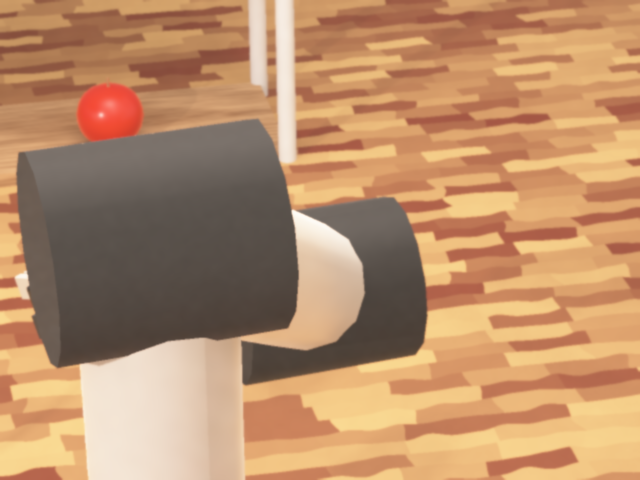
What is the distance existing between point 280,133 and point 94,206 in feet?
4.170

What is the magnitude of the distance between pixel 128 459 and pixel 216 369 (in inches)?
2.20

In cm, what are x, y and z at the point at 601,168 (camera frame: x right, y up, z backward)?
(28.8, 7.3, -204.9)

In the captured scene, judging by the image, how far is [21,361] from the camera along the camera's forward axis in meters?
1.734

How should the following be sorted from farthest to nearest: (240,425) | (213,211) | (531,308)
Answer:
(531,308), (240,425), (213,211)

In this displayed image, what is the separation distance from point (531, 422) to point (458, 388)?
3.03 inches

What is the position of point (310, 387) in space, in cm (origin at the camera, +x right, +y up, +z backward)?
(-0.8, -12.5, -169.3)

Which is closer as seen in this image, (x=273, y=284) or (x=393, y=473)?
(x=273, y=284)

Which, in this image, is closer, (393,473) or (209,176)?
(209,176)

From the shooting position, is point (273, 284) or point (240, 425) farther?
point (240, 425)

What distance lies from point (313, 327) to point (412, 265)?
3.60 inches

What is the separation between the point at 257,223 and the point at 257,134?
4.2 centimetres

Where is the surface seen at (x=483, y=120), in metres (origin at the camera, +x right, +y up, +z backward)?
(0.176, 0.129, -2.153)

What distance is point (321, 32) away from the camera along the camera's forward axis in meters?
2.371

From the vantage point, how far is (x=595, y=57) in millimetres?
2298

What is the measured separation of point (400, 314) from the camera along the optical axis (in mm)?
1080

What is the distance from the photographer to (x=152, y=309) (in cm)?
80.0

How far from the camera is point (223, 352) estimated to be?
0.841 metres

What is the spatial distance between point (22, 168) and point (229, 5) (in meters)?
1.643

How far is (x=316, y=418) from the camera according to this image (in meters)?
1.651

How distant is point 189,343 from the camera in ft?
2.709

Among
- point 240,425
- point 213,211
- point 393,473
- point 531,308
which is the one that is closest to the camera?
point 213,211

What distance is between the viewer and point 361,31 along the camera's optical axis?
2.372 m
